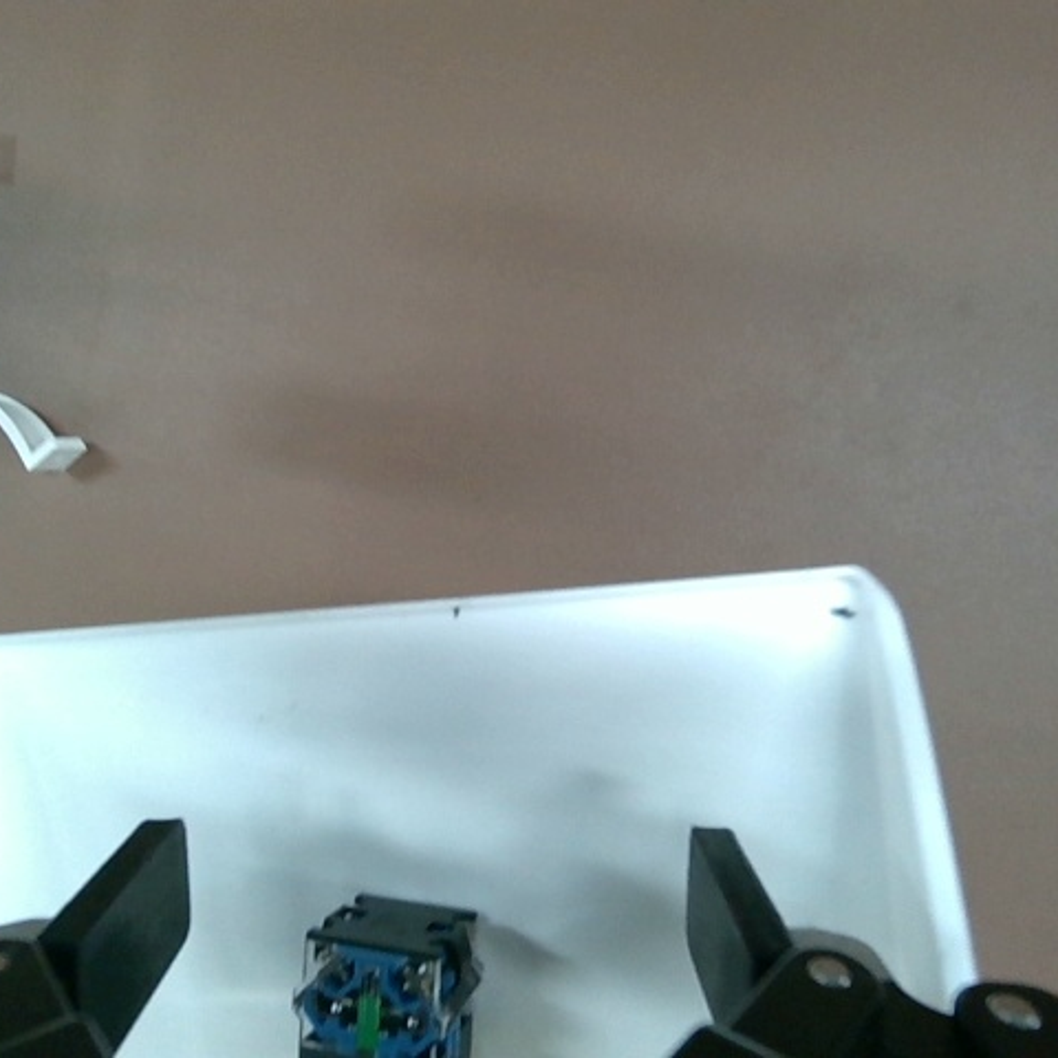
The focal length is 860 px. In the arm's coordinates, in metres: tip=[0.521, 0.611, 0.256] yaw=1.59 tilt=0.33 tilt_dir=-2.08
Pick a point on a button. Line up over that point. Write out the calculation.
Button: pixel (382, 988)
Going straight down, the gripper lands at: (513, 781)
Offset right in the image: about -0.023 m
Offset up in the image: about -0.041 m
Image right, in the arm's axes = (cos(yaw), sin(yaw)) = (cos(1.59), sin(1.59)) = (-0.019, 1.000)
Image up, in the arm's axes = (-sin(yaw), cos(yaw)) = (-1.000, -0.019)
Move = offset right * image right + offset up * image up = -0.023 * (-0.019, 1.000) + (-0.041) * (-1.000, -0.019) = (0.041, -0.022) m
New position = tip + move = (0.521, 0.611) + (0.041, -0.022) = (0.562, 0.589) m
Distance to move = sqrt(0.041^2 + (-0.022)^2) = 0.047 m
Lined up before moving (within 0.02 m)? 0.047 >= 0.02, so no
